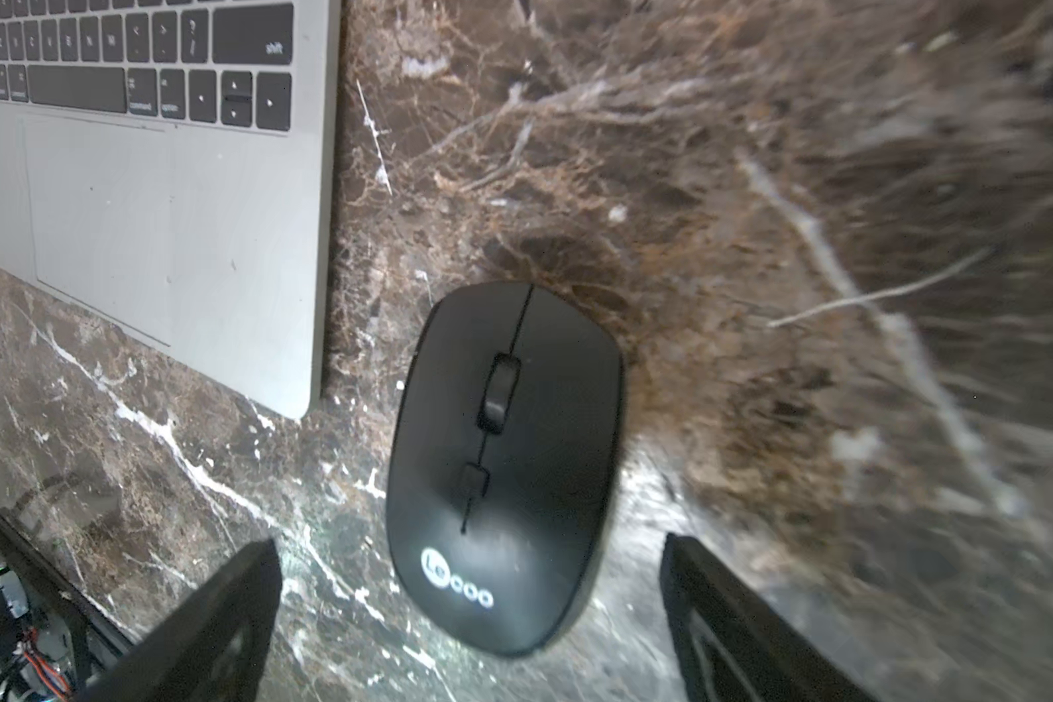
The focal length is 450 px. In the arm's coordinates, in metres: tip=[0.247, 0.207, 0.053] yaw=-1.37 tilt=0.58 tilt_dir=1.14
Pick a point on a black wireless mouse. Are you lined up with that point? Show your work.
Black wireless mouse: at (504, 465)
Spot straight below the gripper: (496, 532)
Offset right in the image ≈ 0.001 m
Offset up in the image ≈ 0.015 m
Image right, in the arm's axes = (cos(yaw), sin(yaw)) = (cos(-1.37), sin(-1.37)) = (0.199, -0.980)
Image up, in the arm's axes = (-sin(yaw), cos(yaw)) = (0.980, 0.199)
Move = offset right * image right + offset up * image up = 0.001 * (0.199, -0.980) + 0.015 * (0.980, 0.199) = (0.015, 0.002) m
Target = tip + move = (0.247, 0.207) + (0.015, 0.002) = (0.262, 0.209) m
Distance to move = sqrt(0.015^2 + 0.002^2) = 0.015 m
Lined up (within 0.02 m)? 0.015 < 0.02, so yes
